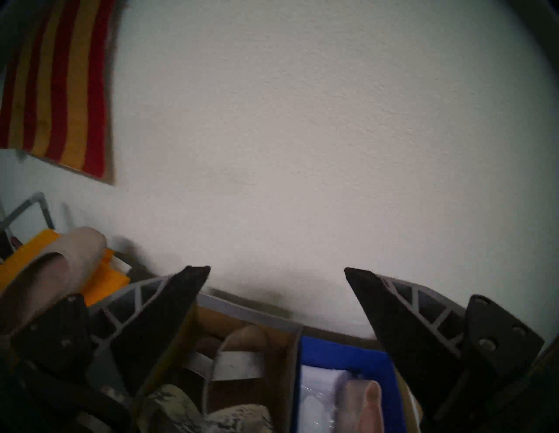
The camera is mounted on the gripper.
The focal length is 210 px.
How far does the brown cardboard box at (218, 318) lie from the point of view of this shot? Approximately 33.2 centimeters.
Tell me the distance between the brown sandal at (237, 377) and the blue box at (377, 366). 26.5 centimeters
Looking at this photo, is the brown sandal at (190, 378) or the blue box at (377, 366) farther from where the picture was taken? I'd go with the blue box.
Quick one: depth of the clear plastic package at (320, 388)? 33.8 centimeters.
